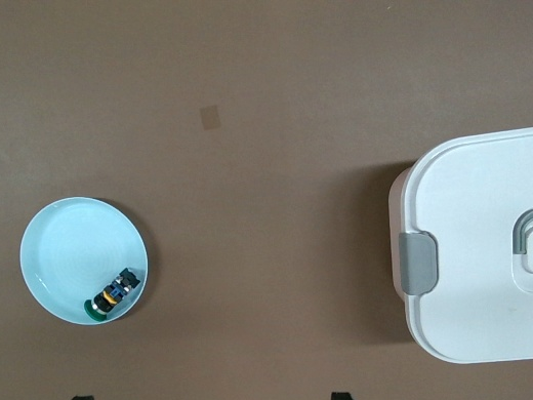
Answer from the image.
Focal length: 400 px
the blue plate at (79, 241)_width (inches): 7.2
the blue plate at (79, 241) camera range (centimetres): 57.4
